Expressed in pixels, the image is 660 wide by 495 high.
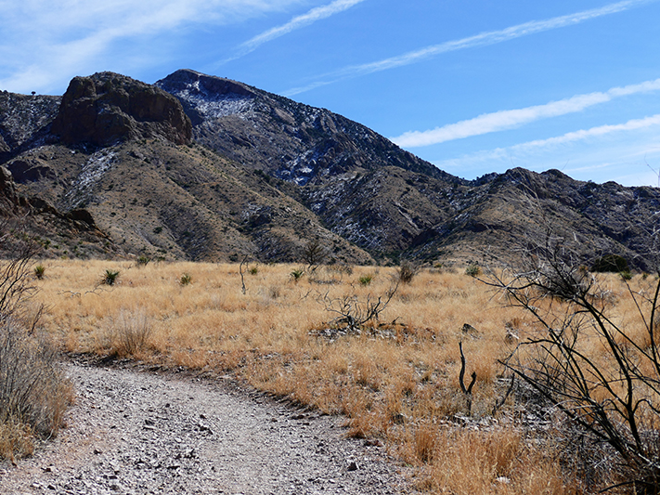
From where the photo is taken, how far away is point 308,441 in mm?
5047

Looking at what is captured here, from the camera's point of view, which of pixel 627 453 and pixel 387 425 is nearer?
pixel 627 453

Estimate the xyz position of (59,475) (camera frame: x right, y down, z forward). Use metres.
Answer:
(-2.53, 2.13, 3.81)

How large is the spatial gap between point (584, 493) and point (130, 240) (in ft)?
178

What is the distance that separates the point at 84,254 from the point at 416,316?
33794mm

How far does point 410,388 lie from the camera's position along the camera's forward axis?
6.35 meters

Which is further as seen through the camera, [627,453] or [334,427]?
[334,427]

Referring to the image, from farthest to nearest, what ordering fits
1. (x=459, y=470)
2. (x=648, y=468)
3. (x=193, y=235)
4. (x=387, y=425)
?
1. (x=193, y=235)
2. (x=387, y=425)
3. (x=459, y=470)
4. (x=648, y=468)

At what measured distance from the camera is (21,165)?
74.5m

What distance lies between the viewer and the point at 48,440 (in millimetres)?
4418

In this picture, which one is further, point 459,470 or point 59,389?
point 59,389

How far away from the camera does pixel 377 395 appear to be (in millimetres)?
6275

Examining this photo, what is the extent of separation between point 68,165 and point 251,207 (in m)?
37.4

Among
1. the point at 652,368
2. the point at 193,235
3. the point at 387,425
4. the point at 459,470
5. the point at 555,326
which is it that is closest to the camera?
the point at 459,470

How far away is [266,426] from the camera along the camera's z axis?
549 centimetres

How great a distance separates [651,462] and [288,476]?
3.14 meters

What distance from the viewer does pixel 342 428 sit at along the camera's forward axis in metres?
5.34

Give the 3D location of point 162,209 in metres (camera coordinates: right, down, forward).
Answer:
(-26.04, -5.92, 63.52)

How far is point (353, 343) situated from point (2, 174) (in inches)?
1819

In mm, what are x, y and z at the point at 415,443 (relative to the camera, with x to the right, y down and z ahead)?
(945, 2171, 4555)

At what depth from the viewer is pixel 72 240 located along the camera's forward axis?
3854cm

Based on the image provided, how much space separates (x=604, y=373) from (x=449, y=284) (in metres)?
11.3

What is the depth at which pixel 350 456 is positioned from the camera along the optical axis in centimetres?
460
